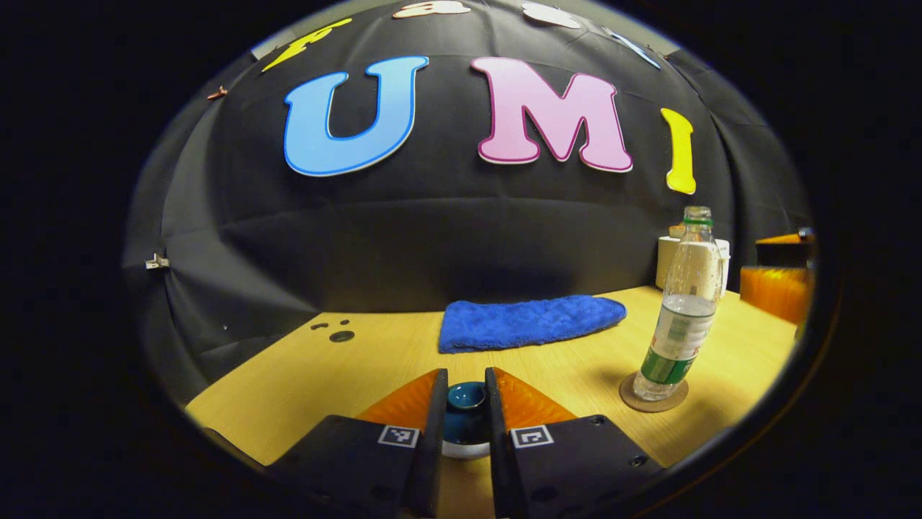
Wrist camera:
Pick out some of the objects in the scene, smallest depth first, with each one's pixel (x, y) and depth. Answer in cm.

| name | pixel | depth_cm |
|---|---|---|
| blue letter | [310, 150] | 31.9 |
| pink letter | [609, 131] | 33.4 |
| blue towel | [466, 326] | 37.7 |

